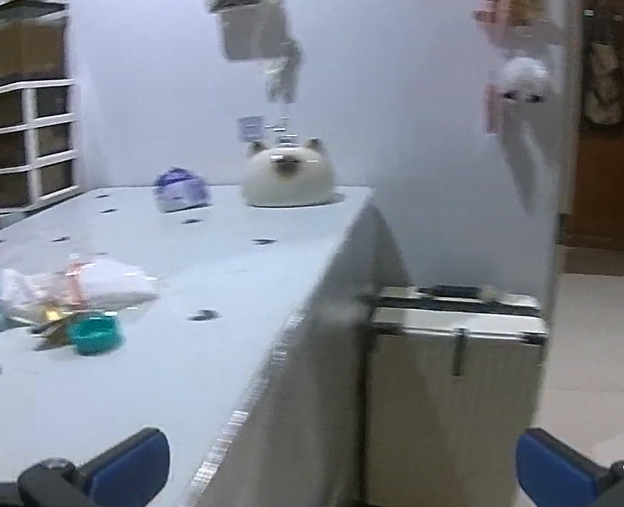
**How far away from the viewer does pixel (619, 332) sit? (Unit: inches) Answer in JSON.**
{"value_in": 79.7}

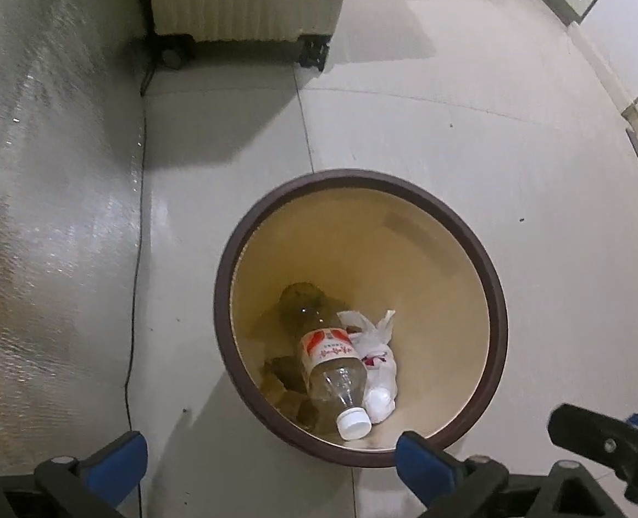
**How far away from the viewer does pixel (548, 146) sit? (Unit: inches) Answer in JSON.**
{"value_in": 33.8}

